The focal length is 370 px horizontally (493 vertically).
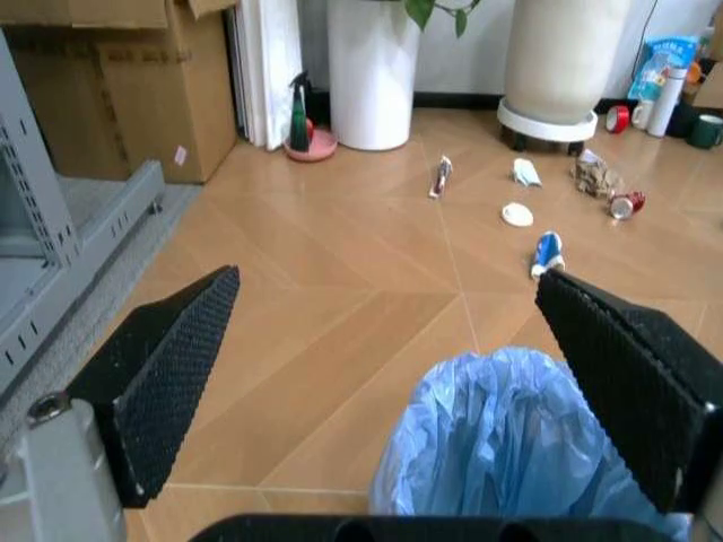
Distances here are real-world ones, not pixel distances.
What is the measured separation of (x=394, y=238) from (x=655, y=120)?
150.0 centimetres

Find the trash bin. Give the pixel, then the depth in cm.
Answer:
[508, 452], 39.5 cm

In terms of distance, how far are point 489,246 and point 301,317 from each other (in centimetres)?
56.3

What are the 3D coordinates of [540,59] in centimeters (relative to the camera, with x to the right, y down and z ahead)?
(68.6, -60.9, 138.9)

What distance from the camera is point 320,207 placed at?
1.19 meters

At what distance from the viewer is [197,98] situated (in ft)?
3.91

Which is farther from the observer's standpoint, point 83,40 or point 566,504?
point 83,40

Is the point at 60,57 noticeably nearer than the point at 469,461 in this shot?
No

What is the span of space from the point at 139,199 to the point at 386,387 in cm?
83.9

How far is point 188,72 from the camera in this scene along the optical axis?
1.13m

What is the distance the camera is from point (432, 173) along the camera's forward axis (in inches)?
54.09

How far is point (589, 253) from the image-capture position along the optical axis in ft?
3.42

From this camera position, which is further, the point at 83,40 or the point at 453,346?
the point at 83,40

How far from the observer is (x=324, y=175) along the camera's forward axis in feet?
4.41

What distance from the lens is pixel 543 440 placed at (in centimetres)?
37.6

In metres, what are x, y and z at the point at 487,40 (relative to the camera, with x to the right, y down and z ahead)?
(0.629, -0.862, 1.805)

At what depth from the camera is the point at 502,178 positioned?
1.36 m

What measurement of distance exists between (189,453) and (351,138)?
1.12m
